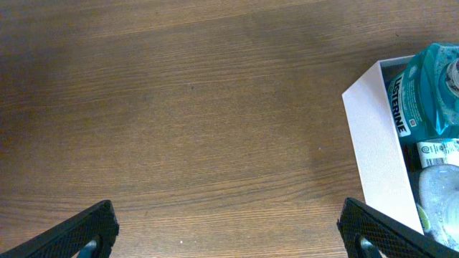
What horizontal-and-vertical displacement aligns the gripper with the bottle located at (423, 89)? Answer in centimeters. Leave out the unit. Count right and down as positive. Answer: (15.2, -2.1)
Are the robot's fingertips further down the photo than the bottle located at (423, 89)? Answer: Yes.
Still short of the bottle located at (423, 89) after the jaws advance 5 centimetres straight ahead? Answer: Yes.
